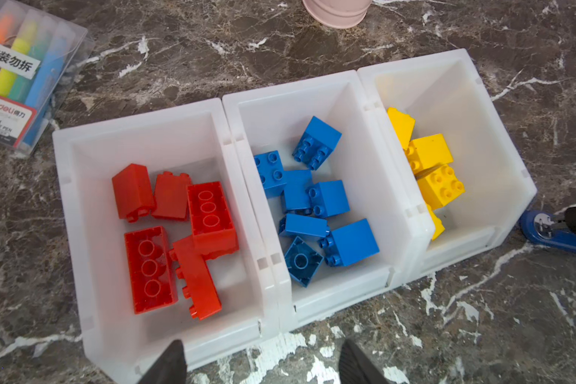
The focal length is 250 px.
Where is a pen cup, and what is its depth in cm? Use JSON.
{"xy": [338, 6], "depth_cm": 30.5}
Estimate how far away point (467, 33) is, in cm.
35.9
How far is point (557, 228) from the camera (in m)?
0.295
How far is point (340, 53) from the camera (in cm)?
32.3
